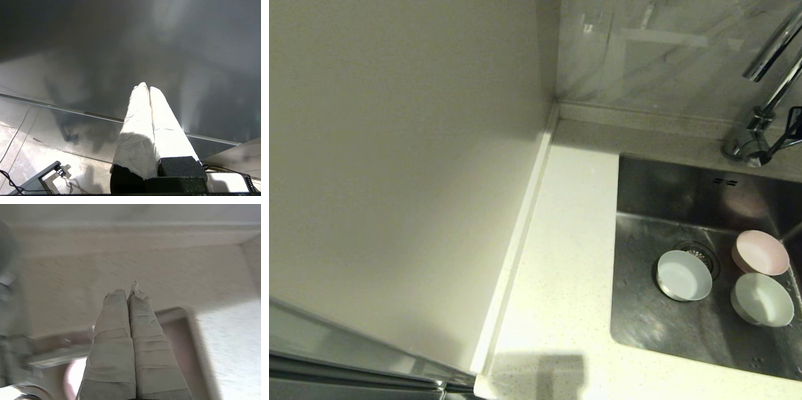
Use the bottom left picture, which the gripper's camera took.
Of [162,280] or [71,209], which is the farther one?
[162,280]

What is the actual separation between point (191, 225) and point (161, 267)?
6.8cm

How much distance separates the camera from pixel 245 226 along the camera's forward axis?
1.192ft

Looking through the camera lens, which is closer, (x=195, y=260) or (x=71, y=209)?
(x=71, y=209)

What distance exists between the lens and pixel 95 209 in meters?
0.22

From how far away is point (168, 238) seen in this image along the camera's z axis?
1.027 ft

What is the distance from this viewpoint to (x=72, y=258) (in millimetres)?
263

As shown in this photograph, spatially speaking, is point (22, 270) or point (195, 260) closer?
point (22, 270)

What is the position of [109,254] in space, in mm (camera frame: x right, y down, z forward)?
(-30, -64, 289)

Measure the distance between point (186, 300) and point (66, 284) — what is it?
18.0cm

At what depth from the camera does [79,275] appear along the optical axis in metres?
0.26

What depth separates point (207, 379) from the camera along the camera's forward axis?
1.067 feet

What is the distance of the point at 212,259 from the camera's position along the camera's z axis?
37.8 cm

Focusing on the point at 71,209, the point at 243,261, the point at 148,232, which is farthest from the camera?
the point at 243,261

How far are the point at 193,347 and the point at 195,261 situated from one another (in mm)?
138

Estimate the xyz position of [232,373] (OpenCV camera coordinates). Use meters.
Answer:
(0.153, 0.109, 0.334)

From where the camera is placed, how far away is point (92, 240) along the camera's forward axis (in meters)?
0.26

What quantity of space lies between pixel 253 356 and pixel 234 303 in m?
0.09

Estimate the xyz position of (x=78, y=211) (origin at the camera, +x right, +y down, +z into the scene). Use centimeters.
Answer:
(-5.3, -9.1, 21.0)

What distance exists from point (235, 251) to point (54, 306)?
13.49 inches

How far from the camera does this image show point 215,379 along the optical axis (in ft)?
1.04

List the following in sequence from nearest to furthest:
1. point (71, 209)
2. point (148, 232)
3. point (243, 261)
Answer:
point (71, 209) → point (148, 232) → point (243, 261)

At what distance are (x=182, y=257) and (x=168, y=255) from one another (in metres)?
0.03
